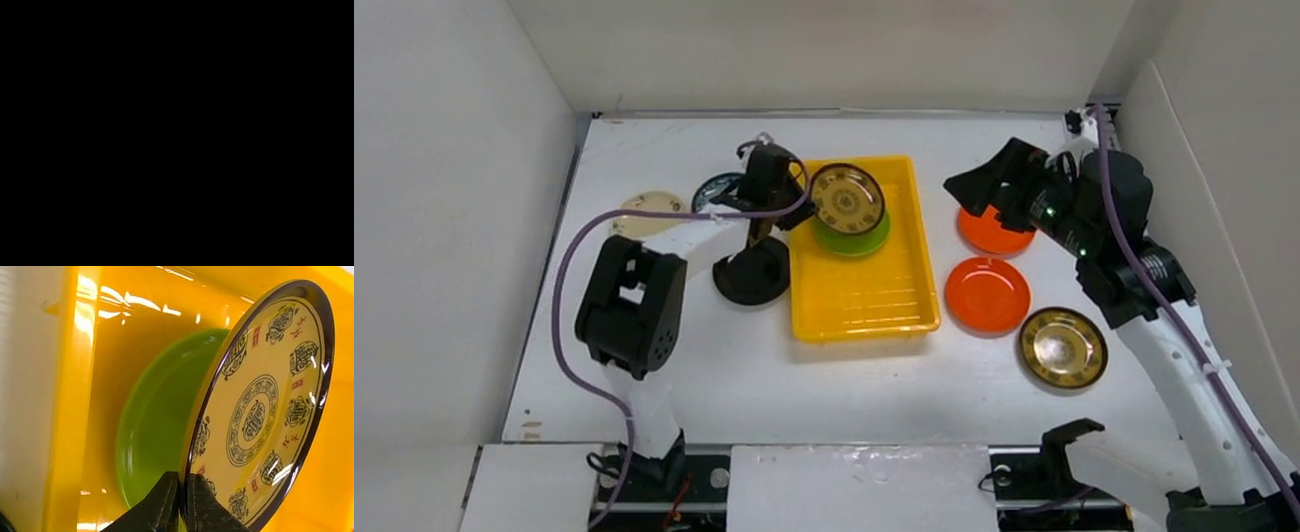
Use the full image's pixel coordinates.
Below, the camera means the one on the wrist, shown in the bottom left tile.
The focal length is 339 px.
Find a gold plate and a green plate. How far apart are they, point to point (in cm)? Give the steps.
Gold plate: at (263, 403), depth: about 19.8 cm
Green plate: at (147, 429), depth: about 18.7 cm
Gap in the image plane: about 6.8 cm
Depth gap = 19.8 - 18.7 = 1.1 cm
Total distance = sqrt(gap in the image plane^2 + depth gap^2) = sqrt(6.8^2 + 1.1^2) = 6.9 cm
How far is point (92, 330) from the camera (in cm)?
12.8
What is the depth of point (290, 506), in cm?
30.3
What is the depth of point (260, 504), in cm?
22.2
